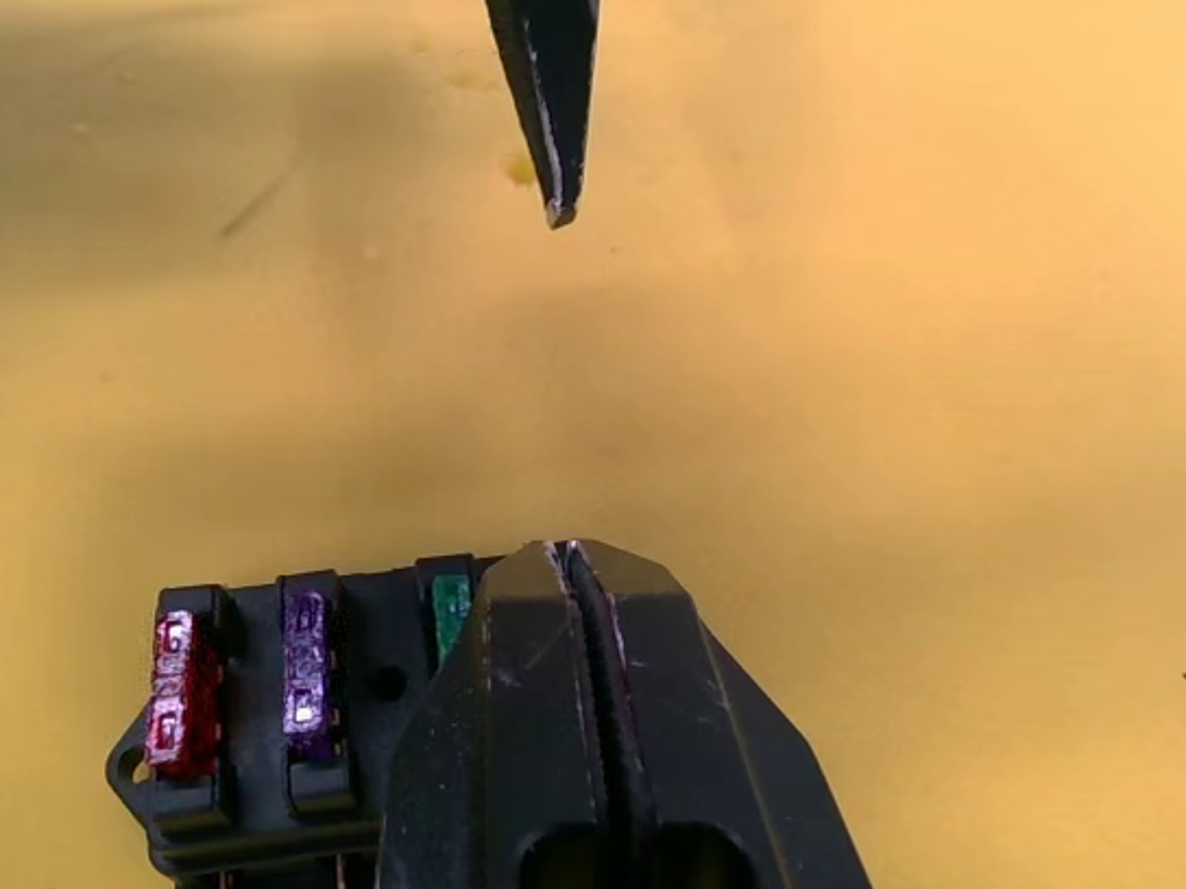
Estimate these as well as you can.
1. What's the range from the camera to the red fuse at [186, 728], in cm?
It's 10.4 centimetres away.
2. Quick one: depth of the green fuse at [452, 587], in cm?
Around 11.2 centimetres.
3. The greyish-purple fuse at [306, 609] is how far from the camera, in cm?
It's 11.0 centimetres away.
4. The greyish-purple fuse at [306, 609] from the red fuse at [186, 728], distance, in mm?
I'd say 20 millimetres.
